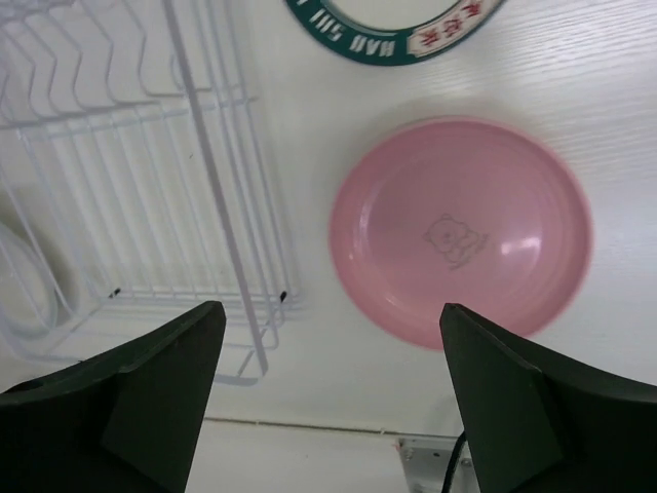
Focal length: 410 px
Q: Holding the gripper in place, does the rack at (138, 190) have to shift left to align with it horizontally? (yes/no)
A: no
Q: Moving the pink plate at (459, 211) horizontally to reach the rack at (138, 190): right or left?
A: left
